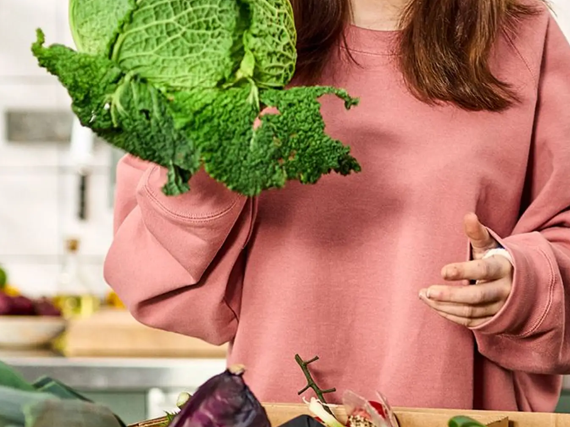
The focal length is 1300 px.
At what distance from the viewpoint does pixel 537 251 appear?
1.05 m

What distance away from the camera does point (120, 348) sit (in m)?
2.25

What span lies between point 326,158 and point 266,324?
273 millimetres

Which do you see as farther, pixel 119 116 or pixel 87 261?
pixel 87 261

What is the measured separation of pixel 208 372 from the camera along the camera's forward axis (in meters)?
2.09

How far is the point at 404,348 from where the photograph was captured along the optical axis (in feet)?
3.74

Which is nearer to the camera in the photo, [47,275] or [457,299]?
[457,299]

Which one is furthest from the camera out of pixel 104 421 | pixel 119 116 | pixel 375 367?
pixel 375 367

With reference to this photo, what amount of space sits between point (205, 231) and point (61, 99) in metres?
1.72

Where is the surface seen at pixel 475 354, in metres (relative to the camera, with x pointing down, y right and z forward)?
(0.13, 0.17, 1.18)

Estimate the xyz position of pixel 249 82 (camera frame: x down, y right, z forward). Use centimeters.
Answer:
(-9, -2, 93)

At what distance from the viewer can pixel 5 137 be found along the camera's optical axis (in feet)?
8.95

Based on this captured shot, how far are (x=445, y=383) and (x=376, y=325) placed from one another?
8 centimetres

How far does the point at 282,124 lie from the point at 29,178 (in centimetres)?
189

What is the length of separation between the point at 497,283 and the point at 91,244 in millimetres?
1783

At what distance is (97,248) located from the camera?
2.72 m

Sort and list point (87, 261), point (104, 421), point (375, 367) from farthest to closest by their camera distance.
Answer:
point (87, 261) → point (375, 367) → point (104, 421)

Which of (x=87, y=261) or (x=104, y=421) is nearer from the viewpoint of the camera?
(x=104, y=421)

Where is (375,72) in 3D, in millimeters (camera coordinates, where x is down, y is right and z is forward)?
(-129, 82, 1185)

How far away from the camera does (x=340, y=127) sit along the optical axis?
117 centimetres

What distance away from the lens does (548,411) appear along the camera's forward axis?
1.24m

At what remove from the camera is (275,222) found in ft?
3.87

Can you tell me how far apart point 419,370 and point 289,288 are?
136 mm
